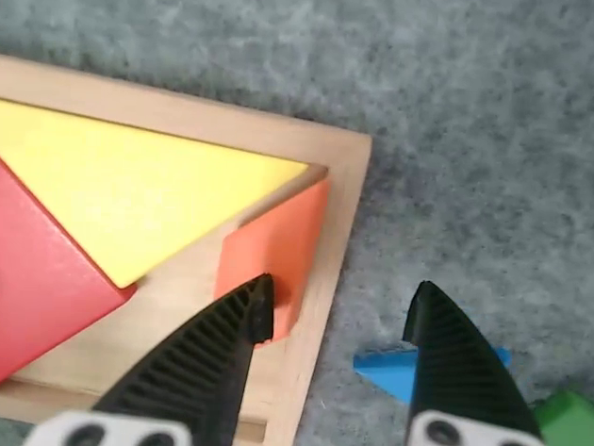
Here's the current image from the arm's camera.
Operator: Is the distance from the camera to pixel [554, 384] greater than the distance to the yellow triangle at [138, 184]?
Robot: yep
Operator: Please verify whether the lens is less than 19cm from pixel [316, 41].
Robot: yep
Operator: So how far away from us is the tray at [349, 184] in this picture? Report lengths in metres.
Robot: 0.114m
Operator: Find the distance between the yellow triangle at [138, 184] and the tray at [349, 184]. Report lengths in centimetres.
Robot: 5.7cm
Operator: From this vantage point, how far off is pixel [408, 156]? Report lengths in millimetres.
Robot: 119mm
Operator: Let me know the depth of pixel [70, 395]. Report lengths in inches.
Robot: 6.0in
